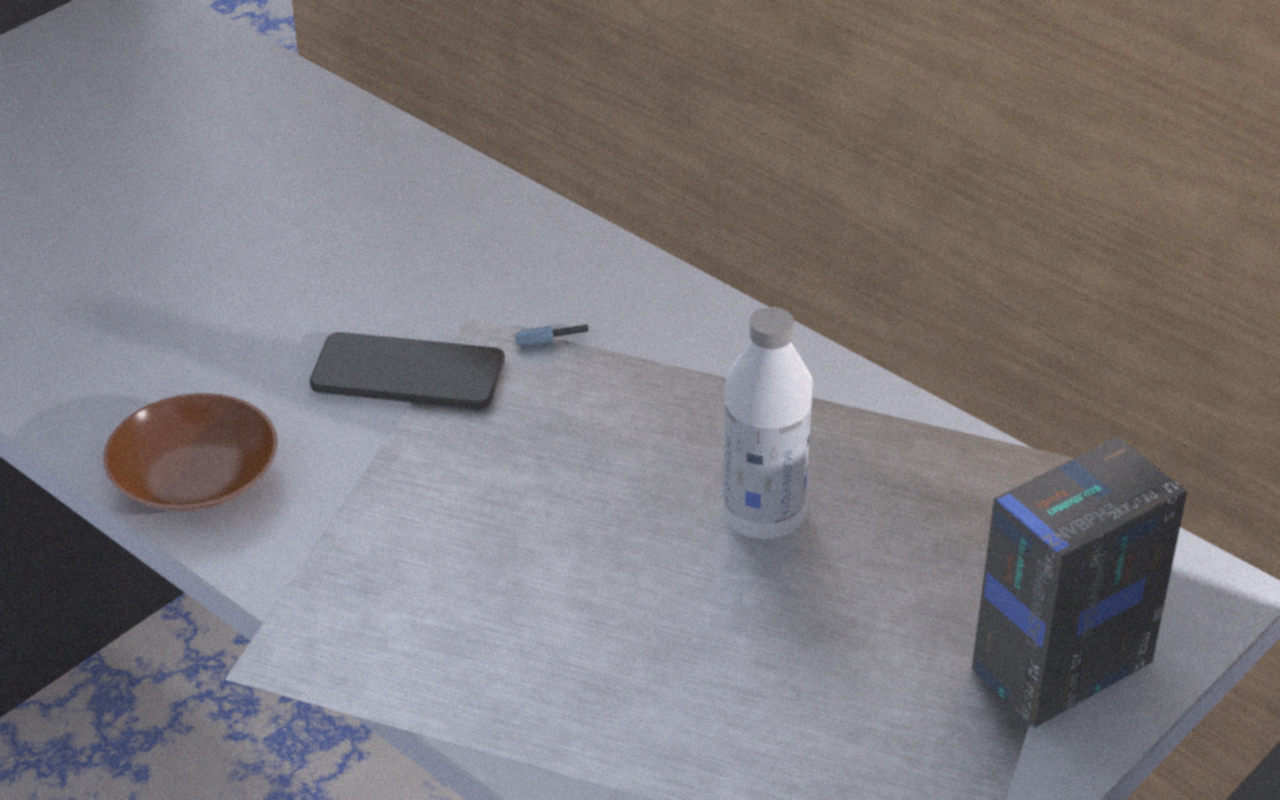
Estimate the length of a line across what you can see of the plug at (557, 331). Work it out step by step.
Actual size ≈ 5.9 cm
Edges: (515, 339), (588, 327)
Apparent size = √((588 − 515)² + (339 − 327)²) = 74 px
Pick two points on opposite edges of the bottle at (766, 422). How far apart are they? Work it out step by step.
Actual size ≈ 5.9 cm
Edges: (725, 420), (809, 425)
Apparent size = √((809 − 725)² + (425 − 420)²) = 84 px
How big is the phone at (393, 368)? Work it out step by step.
Actual size ≈ 14.4 cm
Edges: (317, 361), (498, 379)
Apparent size = √((498 − 317)² + (379 − 361)²) = 182 px
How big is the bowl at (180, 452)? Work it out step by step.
Actual size ≈ 12.5 cm
Edges: (104, 452), (275, 452)
Apparent size = 275 − 104 = 171 px
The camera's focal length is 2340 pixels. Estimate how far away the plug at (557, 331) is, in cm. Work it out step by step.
Depth = focal length × actual size / apparent size = 2340 × 5.9 / 74 = 186.6 cm
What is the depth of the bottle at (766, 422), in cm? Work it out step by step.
Depth = focal length × actual size / apparent size = 2340 × 5.9 / 84 = 164.4 cm
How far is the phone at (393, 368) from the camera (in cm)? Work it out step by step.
Depth = focal length × actual size / apparent size = 2340 × 14.4 / 182 = 185.1 cm
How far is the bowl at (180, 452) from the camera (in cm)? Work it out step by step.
Depth = focal length × actual size / apparent size = 2340 × 12.5 / 171 = 171.1 cm
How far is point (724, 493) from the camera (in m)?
1.690
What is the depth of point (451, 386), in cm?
180.7
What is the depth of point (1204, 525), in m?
1.967
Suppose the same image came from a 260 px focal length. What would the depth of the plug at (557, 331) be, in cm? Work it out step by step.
Depth = focal length × actual size / apparent size = 260 × 5.9 / 74 = 20.7 cm
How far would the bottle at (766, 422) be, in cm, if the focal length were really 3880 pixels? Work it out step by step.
Depth = focal length × actual size / apparent size = 3880 × 5.9 / 84 = 272.5 cm
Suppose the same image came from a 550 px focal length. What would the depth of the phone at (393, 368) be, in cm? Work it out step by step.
Depth = focal length × actual size / apparent size = 550 × 14.4 / 182 = 43.5 cm
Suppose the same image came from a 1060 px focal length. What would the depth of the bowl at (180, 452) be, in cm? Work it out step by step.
Depth = focal length × actual size / apparent size = 1060 × 12.5 / 171 = 77.5 cm
